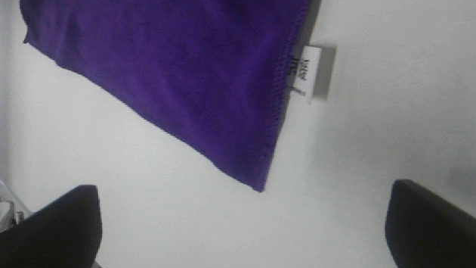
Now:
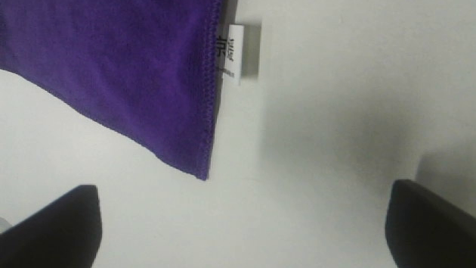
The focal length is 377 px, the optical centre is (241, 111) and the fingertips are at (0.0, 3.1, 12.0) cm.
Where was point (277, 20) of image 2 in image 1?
[354, 45]
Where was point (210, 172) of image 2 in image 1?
[267, 185]
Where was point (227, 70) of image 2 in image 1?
[296, 89]
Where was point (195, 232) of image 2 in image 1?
[244, 240]
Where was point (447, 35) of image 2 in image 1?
out of view
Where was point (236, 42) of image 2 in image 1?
[311, 63]
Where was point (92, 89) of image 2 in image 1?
[156, 96]
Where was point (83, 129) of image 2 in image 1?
[142, 133]
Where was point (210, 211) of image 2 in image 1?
[262, 222]
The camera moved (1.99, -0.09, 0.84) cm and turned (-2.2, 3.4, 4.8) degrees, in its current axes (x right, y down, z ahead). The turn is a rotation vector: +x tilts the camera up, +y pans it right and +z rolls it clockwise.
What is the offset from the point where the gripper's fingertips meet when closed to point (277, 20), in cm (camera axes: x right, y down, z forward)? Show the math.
Match in image 1: (354, 45)
Lens distortion: small
Without the rotation = (354, 45) rotated by (2.2, -3.4, -4.8) degrees = (324, 23)
Disparity in x = 324 - 277 = 47 px
Pixels from centre = 324 - 241 = 83 px
Depth = (focal length · move right - pixels from centre · move ahead) / disparity = (377 · 1.99 - 83 · 0.84) / 47 = (750.23 - 69.72) / 47 = 680.51 / 47 = 14.5 cm
Right of the camera = (x - centre x) · depth / focal length = (277 - 241) · 14.5 / 377 = 1.4 cm
Down from the camera = (y - centre y) · depth / focal length = (20 - 111) · 14.5 / 377 = -3.5 cm
Offset = (right, down, depth) - fingertips = (1.4, -3.5, 14.5) - (0.0, 3.1, 12.0) = (1.4, -6.6, 2.5) cm
Between the fingers? no
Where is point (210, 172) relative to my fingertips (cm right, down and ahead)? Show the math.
Match in image 1: (267, 185)
Lens distortion: small
Without the rotation = (267, 185) rotated by (2.2, -3.4, -4.8) degrees = (250, 168)
Disparity in x = 250 - 210 = 40 px
Pixels from centre = 250 - 241 = 9 px
Depth = (focal length · move right - pixels from centre · move ahead) / disparity = (377 · 1.99 - 9 · 0.84) / 40 = (750.23 - 7.56) / 40 = 742.67 / 40 = 18.6 cm
Right of the camera = (x - centre x) · depth / focal length = (210 - 241) · 18.6 / 377 = -1.5 cm
Down from the camera = (y - centre y) · depth / focal length = (172 - 111) · 18.6 / 377 = 3.0 cm
Offset = (right, down, depth) - fingertips = (-1.5, 3.0, 18.6) - (0.0, 3.1, 12.0) = (-1.5, -0.1, 6.6) cm
Between the fingers? no
